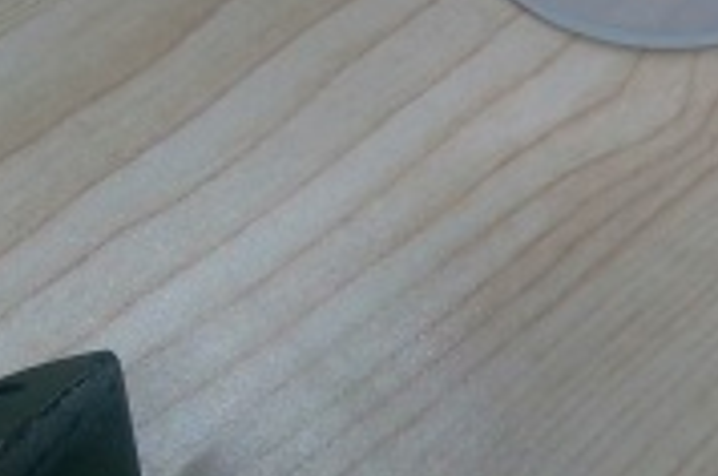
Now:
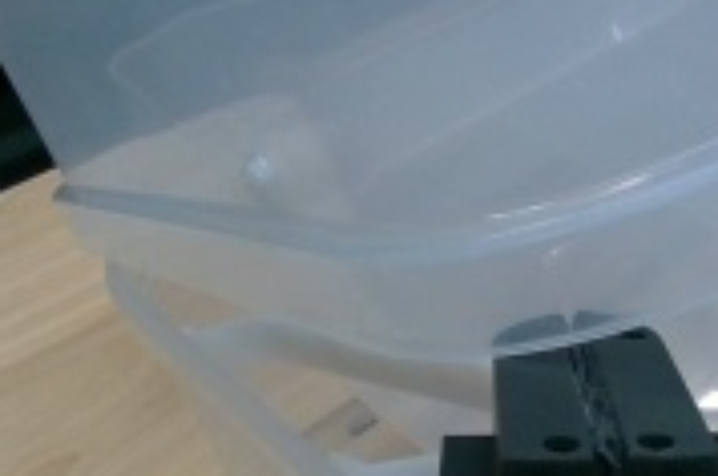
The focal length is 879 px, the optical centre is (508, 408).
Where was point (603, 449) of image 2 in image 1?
on the gripper
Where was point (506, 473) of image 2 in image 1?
on the gripper
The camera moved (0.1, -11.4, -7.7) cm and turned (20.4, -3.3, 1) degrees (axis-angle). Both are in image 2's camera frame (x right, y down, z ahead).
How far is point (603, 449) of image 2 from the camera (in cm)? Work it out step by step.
Same point in image 1: it moves with the camera, so can't triangulate
Depth: about 9.2 cm
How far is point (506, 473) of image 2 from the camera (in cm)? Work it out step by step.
Same point in image 1: it moves with the camera, so can't triangulate
Depth: about 8.8 cm
